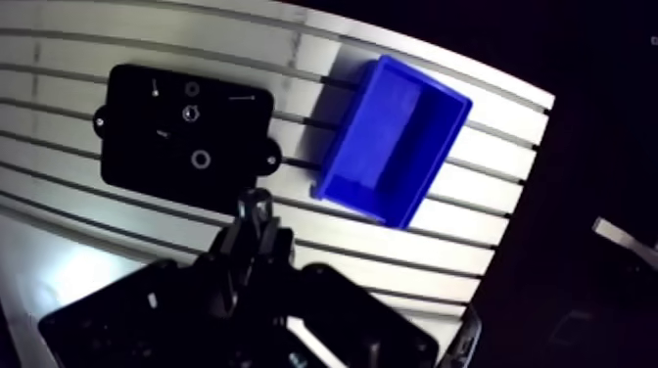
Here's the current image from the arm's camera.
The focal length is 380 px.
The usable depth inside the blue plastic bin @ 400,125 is 7 cm.
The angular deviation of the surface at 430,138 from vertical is 9 degrees.
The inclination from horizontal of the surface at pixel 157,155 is 2 degrees.
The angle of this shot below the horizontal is 70 degrees.
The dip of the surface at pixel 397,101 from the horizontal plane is 2 degrees.
